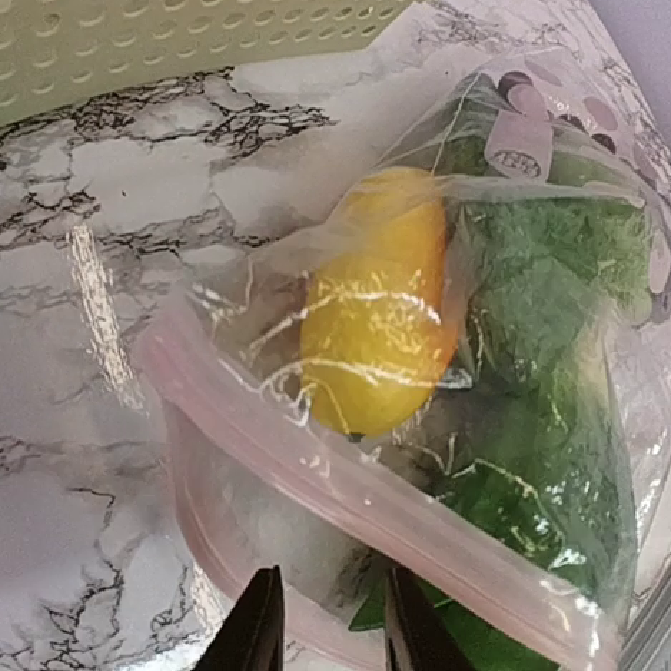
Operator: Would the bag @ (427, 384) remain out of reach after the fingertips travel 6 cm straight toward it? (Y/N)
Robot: Y.
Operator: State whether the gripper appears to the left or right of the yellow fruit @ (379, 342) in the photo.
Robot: Left.
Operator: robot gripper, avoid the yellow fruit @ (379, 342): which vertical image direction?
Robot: Down.
